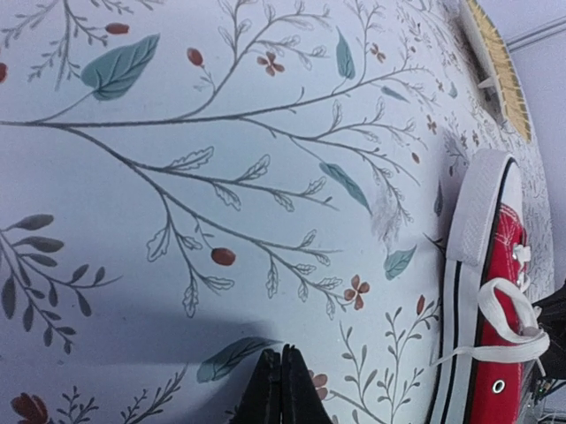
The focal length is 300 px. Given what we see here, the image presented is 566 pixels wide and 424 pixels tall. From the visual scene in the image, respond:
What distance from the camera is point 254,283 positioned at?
9.8cm

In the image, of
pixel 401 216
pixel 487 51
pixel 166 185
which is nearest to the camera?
pixel 166 185

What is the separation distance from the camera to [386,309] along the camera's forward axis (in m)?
0.132

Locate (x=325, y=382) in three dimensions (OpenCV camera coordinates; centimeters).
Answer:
(1.8, 7.1, 10.8)

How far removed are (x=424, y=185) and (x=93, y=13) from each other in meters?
0.185

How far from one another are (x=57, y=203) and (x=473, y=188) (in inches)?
7.63

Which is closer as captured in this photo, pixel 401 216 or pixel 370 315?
pixel 370 315

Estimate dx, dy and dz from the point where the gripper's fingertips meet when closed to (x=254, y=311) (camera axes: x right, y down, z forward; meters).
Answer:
(-0.009, -0.017, 0.003)

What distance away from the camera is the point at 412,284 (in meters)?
0.146

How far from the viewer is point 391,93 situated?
162mm

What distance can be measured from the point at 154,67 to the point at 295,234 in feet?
0.255

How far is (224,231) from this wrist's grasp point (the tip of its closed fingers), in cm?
4.8

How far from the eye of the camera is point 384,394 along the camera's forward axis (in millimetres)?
125

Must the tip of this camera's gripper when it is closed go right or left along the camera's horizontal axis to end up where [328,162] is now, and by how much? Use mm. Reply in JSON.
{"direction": "right", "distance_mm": 20}

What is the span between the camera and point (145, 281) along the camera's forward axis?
0.079 m

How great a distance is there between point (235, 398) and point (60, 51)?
129mm

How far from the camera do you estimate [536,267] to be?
1.153ft

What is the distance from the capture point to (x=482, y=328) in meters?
0.130

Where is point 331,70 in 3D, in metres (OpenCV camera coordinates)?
(0.025, -0.067, 0.135)

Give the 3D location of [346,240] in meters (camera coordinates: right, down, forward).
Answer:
(0.027, 0.014, 0.123)

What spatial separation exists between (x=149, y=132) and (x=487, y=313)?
0.173 metres

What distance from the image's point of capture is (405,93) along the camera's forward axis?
0.171m

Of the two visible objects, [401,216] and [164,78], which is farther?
[401,216]

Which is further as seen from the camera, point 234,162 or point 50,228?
point 234,162

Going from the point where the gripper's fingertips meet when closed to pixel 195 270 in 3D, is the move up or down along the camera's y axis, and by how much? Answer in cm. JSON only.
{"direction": "up", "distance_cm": 3.3}

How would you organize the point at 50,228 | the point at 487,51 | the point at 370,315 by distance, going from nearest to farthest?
the point at 50,228 < the point at 370,315 < the point at 487,51
